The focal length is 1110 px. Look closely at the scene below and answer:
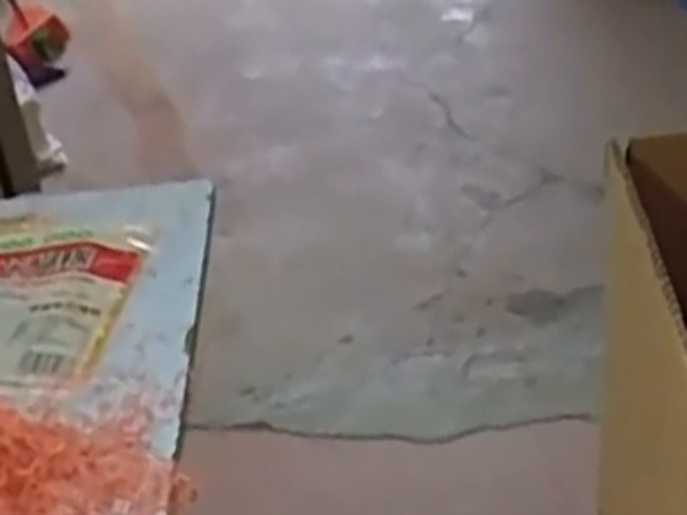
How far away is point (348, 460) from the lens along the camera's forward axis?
1662 mm

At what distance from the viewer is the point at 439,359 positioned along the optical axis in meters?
1.85

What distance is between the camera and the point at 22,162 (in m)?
1.71

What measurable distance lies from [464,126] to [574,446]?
1.10 m

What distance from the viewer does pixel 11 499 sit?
0.54 meters

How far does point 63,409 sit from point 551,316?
1.42 meters

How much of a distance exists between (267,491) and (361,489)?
14.0cm

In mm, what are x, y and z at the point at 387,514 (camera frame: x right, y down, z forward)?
(61, 356, 1539)

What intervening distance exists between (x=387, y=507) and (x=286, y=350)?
36.9 cm

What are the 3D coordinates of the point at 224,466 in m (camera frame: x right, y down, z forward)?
(-0.180, 0.315, 1.678)

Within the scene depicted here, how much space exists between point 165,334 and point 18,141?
44.31 inches

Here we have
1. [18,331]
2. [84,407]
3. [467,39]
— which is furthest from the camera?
[467,39]

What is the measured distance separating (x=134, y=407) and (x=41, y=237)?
202 millimetres

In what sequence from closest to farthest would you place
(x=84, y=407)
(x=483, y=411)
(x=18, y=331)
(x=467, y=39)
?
1. (x=84, y=407)
2. (x=18, y=331)
3. (x=483, y=411)
4. (x=467, y=39)

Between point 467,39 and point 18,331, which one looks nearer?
point 18,331

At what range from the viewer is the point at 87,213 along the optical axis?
0.80 m

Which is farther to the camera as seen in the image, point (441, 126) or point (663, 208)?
point (441, 126)

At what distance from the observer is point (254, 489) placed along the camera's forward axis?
1613 millimetres

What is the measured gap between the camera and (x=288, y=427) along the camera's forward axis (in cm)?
179.6

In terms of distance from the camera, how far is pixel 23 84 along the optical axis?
8.897 feet

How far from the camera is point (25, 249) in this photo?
2.460 feet

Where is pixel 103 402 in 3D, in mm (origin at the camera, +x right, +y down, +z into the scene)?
(-132, 80, 612)

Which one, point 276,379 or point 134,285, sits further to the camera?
point 276,379
